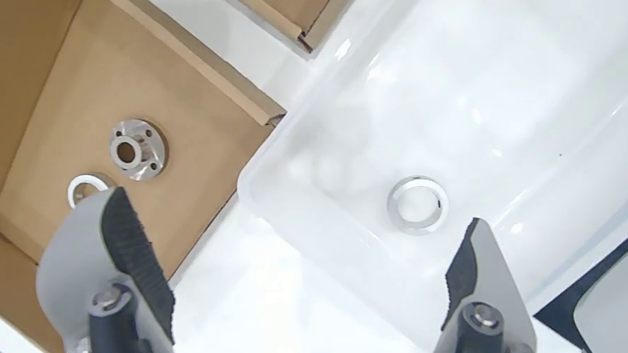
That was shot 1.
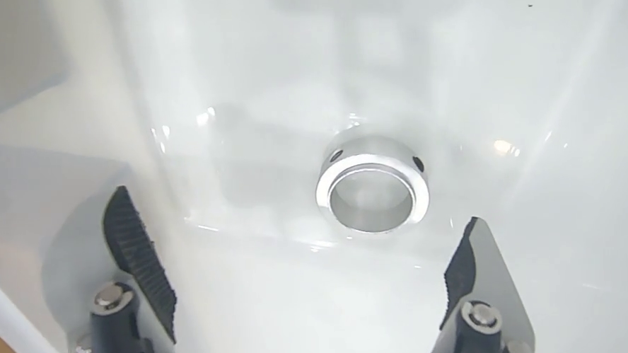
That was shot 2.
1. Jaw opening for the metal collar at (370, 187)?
0.048 metres
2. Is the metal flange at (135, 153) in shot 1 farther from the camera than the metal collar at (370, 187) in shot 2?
Yep
